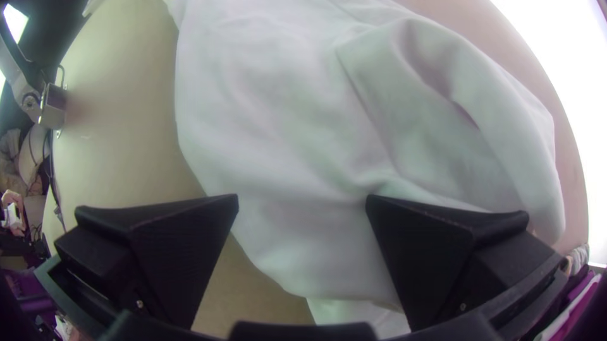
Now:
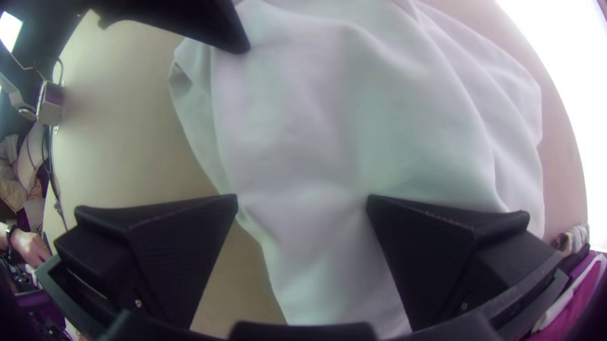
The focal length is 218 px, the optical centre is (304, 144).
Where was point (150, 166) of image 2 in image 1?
[154, 187]
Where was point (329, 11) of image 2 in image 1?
[352, 40]
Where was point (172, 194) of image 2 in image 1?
hidden
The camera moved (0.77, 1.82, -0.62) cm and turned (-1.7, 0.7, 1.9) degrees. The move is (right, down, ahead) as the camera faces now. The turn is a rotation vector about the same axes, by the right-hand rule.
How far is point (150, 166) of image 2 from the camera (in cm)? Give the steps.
Match in image 1: (154, 187)
Lens distortion: too large to triangulate
Depth by eye ≈ 17.0 cm
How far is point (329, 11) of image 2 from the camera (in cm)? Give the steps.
Match in image 1: (352, 40)
Lens distortion: too large to triangulate
Depth by eye ≈ 10.9 cm
